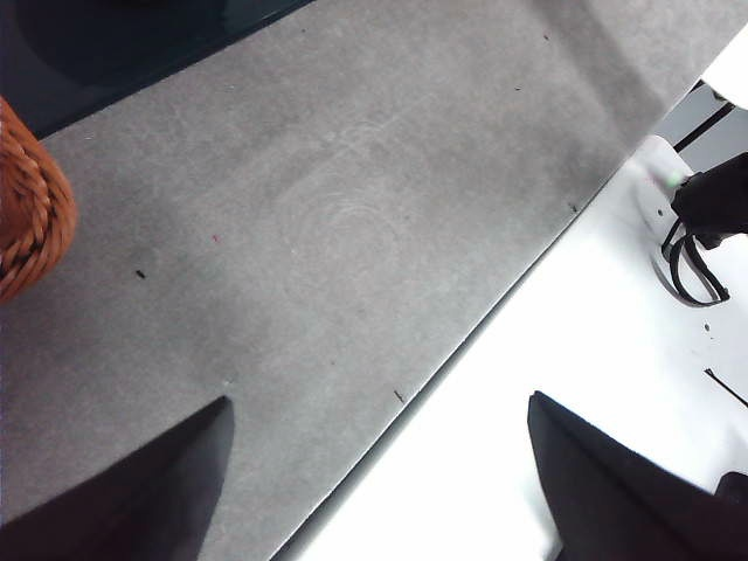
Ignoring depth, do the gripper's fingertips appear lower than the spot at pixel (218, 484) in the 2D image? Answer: no
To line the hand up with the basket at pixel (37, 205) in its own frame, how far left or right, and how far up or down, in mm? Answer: left: 134 millimetres / up: 26 millimetres
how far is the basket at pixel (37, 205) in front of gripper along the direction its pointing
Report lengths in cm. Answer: 9.8 centimetres
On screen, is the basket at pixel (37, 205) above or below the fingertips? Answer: above
